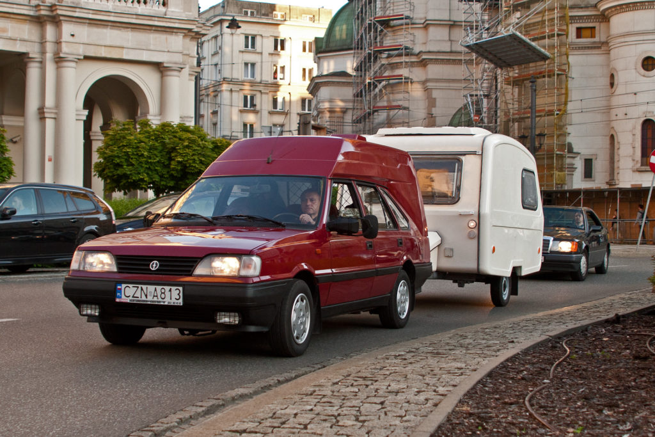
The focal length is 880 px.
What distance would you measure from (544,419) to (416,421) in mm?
786

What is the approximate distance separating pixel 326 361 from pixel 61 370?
2.20 meters

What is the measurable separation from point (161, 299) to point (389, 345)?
8.11 feet

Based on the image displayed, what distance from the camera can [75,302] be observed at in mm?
7645

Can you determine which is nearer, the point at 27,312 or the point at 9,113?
the point at 27,312

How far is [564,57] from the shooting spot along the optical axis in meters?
53.5

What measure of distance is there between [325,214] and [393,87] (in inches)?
2371

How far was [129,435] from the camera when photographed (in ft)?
16.4

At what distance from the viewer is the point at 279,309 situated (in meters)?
7.41

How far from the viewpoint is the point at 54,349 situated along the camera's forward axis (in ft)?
26.3

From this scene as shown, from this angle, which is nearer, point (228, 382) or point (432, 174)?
point (228, 382)

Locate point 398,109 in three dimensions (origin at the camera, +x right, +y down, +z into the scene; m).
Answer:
(5.31, -8.18, 66.19)

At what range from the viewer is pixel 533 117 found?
1638 inches

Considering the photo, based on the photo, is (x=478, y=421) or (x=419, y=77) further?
(x=419, y=77)

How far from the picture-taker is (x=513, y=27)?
5322cm

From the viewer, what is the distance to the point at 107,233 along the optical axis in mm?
18203

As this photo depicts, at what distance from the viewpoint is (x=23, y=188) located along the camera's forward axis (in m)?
16.6

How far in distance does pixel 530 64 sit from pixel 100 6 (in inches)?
1118

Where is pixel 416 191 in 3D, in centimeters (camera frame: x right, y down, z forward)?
(111, -34, 1103)

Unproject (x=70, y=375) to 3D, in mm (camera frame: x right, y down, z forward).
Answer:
(-1977, 1211, 6777)

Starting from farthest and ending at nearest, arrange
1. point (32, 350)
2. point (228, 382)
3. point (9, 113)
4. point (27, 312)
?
point (9, 113) → point (27, 312) → point (32, 350) → point (228, 382)

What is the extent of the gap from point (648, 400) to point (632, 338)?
8.92 ft

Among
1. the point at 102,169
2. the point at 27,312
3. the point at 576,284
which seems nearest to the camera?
the point at 27,312
